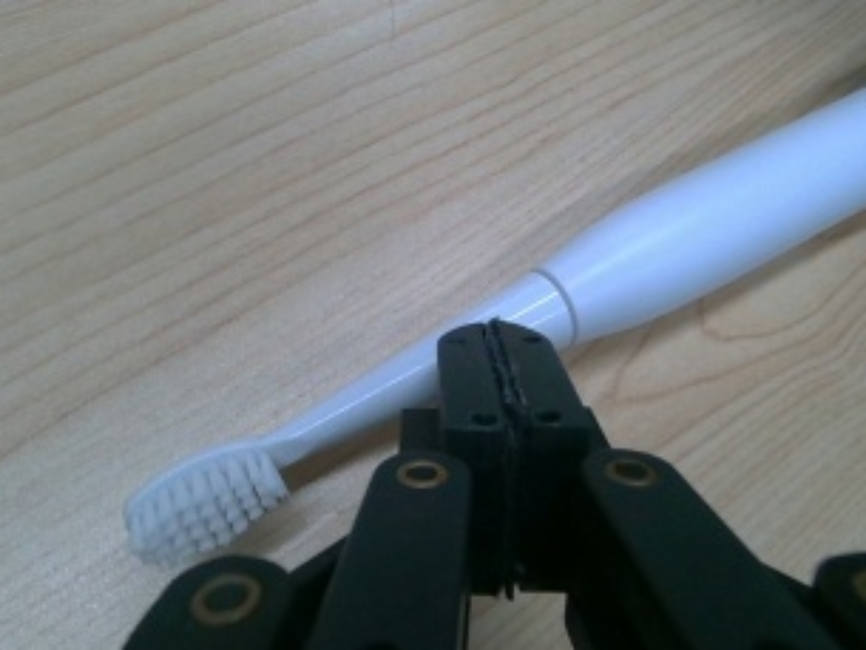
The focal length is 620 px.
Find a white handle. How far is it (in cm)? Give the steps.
Position in the image: (751, 205)
Opposite edges: (776, 132), (824, 229)
Apparent size = sqrt((824 - 776)**2 + (229 - 132)**2) = 108 px
Physical size ~ 2.3 cm
Depth = focal length * physical size / apparent size = 620 * 2.3 / 108 = 13.2 cm
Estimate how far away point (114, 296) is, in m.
0.120
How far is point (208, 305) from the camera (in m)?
0.122
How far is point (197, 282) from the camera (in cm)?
12.4
